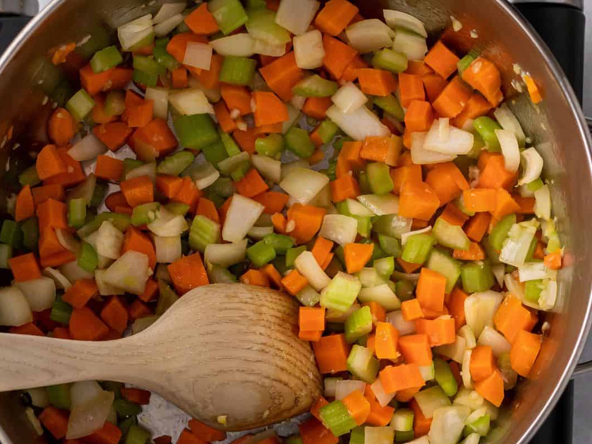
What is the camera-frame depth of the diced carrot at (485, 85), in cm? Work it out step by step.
Edges: (466, 66), (502, 99)
True size across the view ~ 2.2 cm
Apparent size = sqrt((502 - 466)**2 + (99 - 66)**2) = 49 px
Focal length ~ 1250 px
Distance = focal length * true size / apparent size = 1250 * 2.2 / 49 = 56.1 cm
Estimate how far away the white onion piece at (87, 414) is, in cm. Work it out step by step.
Edges: (88, 381), (88, 435)
True size across the view ~ 2.5 cm
Apparent size = 435 - 381 = 54 px
Distance = focal length * true size / apparent size = 1250 * 2.5 / 54 = 57.9 cm
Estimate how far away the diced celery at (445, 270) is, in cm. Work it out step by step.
Edges: (432, 251), (456, 283)
True size across the view ~ 1.9 cm
Apparent size = sqrt((456 - 432)**2 + (283 - 251)**2) = 40 px
Distance = focal length * true size / apparent size = 1250 * 1.9 / 40 = 59.4 cm
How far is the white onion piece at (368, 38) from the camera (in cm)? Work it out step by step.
Edges: (344, 35), (393, 35)
True size across the view ~ 2.2 cm
Apparent size = 393 - 344 = 49 px
Distance = focal length * true size / apparent size = 1250 * 2.2 / 49 = 56.1 cm
